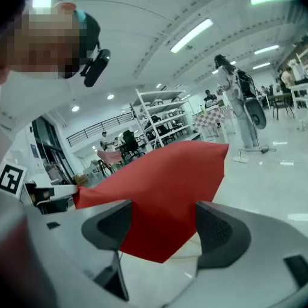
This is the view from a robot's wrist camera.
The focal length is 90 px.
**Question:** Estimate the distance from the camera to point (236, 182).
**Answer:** Around 2 feet.

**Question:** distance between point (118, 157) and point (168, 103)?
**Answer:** Around 7 feet.

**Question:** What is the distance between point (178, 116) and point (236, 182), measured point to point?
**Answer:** Around 8 feet.

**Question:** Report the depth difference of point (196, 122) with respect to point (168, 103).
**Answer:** Around -2 feet.

